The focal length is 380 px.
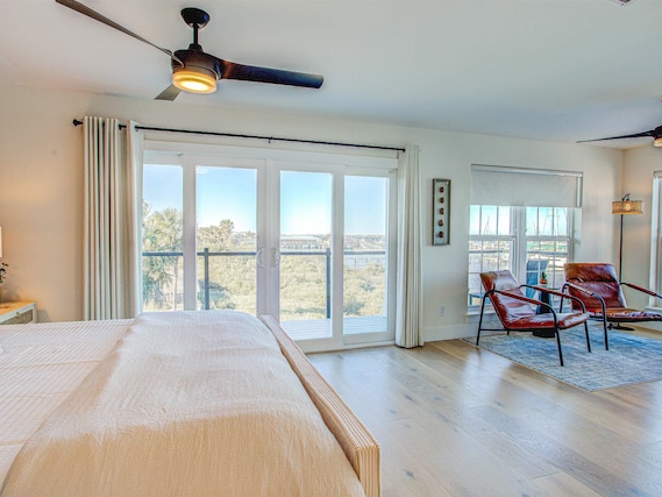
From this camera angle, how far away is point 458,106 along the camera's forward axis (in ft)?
11.8

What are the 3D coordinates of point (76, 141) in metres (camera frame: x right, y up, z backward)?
(-2.18, 0.92, -3.25)

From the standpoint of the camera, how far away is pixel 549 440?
91.0 inches

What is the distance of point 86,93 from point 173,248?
1.50m

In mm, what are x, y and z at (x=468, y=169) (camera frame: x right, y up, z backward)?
(1672, 964, -4614)

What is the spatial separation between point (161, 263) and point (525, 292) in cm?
445

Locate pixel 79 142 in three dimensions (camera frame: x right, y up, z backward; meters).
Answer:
(-2.15, 0.91, -3.25)

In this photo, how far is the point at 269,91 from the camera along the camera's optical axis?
3.18 meters

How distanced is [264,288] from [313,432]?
2.87m

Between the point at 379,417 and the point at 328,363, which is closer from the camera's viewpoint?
the point at 379,417

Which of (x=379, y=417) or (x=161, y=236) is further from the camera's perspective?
(x=161, y=236)

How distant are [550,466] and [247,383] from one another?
1.82 meters

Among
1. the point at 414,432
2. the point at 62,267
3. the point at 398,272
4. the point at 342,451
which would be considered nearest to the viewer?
the point at 342,451

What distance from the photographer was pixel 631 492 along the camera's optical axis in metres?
1.85

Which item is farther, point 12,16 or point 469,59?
point 469,59

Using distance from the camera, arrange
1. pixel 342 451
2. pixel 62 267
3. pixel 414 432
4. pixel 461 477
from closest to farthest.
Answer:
pixel 342 451 < pixel 461 477 < pixel 414 432 < pixel 62 267

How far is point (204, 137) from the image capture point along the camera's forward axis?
3.58 m

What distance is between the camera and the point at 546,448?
222cm

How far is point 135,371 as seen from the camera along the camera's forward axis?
1.40 metres

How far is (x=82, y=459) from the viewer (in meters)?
0.94

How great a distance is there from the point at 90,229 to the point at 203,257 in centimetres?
96

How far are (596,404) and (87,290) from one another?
409cm

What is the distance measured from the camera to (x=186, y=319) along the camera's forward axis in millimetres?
2257
